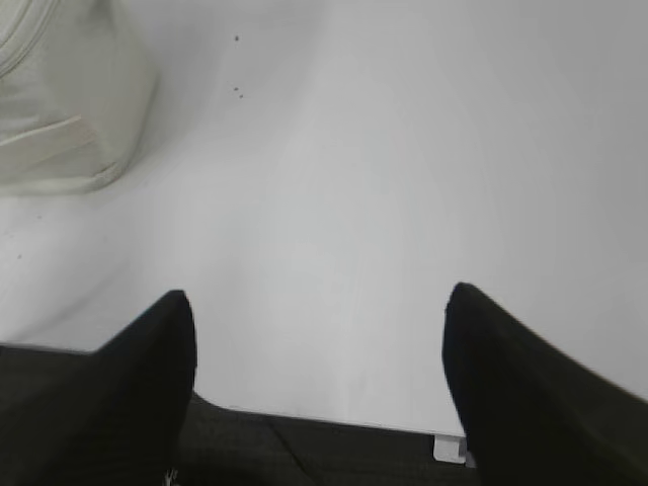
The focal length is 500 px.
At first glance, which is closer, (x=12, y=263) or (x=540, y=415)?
(x=540, y=415)

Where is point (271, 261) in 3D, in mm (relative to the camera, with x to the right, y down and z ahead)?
(-39, 26, 353)

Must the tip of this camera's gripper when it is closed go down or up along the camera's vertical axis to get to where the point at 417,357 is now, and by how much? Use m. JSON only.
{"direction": "down", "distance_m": 0.060}

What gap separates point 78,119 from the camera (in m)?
0.311

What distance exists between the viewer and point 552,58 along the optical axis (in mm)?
421

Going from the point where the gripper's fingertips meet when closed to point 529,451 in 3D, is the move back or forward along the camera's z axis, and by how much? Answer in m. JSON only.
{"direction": "back", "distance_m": 0.043}

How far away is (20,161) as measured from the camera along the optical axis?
0.323 m

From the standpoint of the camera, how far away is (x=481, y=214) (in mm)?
362

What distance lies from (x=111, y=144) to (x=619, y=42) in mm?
419

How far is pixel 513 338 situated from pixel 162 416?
6.9 centimetres

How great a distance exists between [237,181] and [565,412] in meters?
0.333

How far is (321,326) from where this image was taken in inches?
13.07

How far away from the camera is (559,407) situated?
2.80 inches

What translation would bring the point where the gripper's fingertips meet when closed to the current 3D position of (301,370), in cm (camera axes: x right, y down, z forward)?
(-1.5, 6.8, 20.0)

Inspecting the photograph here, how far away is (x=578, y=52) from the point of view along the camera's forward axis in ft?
1.387

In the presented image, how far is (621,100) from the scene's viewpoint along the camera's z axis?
1.312 ft

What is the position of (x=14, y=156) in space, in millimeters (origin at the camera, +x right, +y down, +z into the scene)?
(-197, -43, 317)

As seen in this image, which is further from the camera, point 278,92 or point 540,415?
point 278,92

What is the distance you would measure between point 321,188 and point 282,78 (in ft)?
0.368

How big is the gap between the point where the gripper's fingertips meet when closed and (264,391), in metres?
0.215

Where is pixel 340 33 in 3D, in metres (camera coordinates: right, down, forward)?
(0.013, -0.169, 0.441)

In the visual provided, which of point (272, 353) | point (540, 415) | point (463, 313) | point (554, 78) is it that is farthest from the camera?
point (554, 78)

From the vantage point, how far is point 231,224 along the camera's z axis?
0.366 m

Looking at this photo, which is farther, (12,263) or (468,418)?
(12,263)

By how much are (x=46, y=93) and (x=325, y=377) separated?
23.6 cm

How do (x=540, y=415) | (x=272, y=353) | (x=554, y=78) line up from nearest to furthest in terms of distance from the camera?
(x=540, y=415) → (x=272, y=353) → (x=554, y=78)

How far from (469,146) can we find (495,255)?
0.091m
